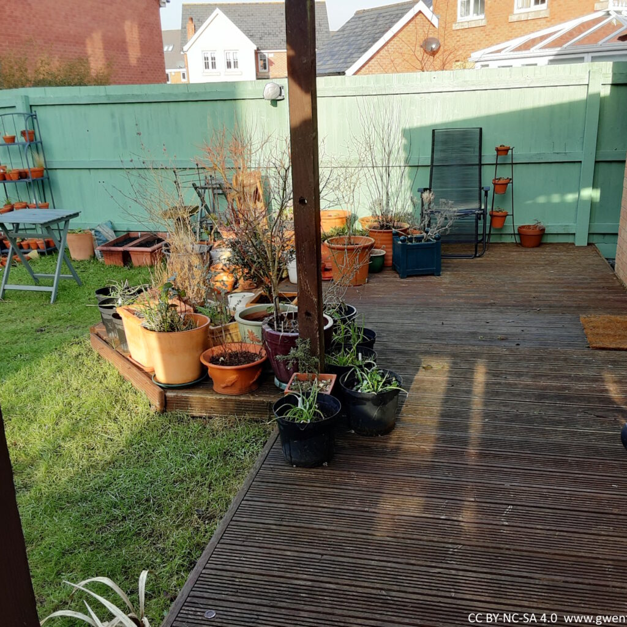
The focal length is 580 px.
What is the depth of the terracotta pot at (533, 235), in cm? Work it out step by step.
Edge pixels: (517, 231), (545, 231)
Real size ~ 28.8 cm
Apparent size = 545 - 517 = 28 px
Depth = focal length * real size / apparent size = 580 * 28.8 / 28 = 596.6 cm
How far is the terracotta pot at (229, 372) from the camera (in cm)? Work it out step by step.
Edge pixels: (200, 358), (267, 358)
Real size ~ 35.6 cm
Apparent size = 267 - 200 = 67 px
Depth = focal length * real size / apparent size = 580 * 35.6 / 67 = 308.2 cm
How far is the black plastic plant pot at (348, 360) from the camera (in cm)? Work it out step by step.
Edge pixels: (326, 371), (375, 351)
Real size ~ 26.8 cm
Apparent size = sqrt((375 - 326)**2 + (371 - 351)**2) = 53 px
Depth = focal length * real size / apparent size = 580 * 26.8 / 53 = 293.3 cm
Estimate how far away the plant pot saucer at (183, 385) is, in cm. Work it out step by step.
Edge pixels: (152, 381), (207, 377)
Real size ~ 30.4 cm
Apparent size = sqrt((207 - 152)**2 + (381 - 377)**2) = 55 px
Depth = focal length * real size / apparent size = 580 * 30.4 / 55 = 320.6 cm
